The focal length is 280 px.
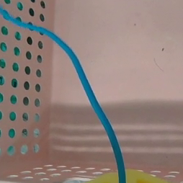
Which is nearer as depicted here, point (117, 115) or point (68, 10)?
point (117, 115)

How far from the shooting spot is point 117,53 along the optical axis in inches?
10.83

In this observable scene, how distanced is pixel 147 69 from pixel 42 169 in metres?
0.128

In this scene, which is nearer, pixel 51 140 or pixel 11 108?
pixel 11 108

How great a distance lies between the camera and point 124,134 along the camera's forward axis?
0.262 m

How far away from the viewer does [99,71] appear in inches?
11.10

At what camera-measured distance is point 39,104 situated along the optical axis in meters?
0.291

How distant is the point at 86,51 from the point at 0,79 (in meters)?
0.089

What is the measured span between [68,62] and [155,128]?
0.378ft

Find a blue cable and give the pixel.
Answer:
[111, 131]

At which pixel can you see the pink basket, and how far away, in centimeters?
(176, 14), 25.1 centimeters

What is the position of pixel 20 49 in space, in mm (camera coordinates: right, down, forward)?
(-66, -40, 270)

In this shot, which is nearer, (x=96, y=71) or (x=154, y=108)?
(x=154, y=108)

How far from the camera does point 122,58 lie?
0.892 ft

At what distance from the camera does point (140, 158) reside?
0.252 m

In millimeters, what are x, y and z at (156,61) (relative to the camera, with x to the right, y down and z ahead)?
(60, -28, 255)

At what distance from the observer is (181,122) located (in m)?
0.238

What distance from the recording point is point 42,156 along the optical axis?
0.286m

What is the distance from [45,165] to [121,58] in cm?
12.2
